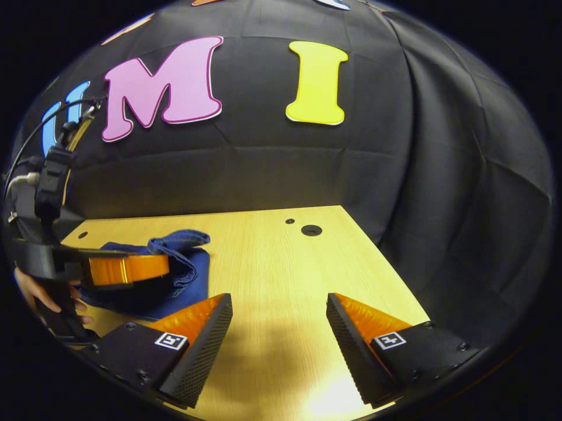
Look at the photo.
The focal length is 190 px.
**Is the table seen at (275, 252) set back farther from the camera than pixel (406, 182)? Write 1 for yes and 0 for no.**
0

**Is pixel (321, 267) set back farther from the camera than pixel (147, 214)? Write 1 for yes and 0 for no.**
0

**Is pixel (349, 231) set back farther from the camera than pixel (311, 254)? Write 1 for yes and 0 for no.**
1

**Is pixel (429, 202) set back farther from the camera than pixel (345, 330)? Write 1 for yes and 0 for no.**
1

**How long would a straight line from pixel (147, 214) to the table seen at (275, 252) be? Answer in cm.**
48 cm

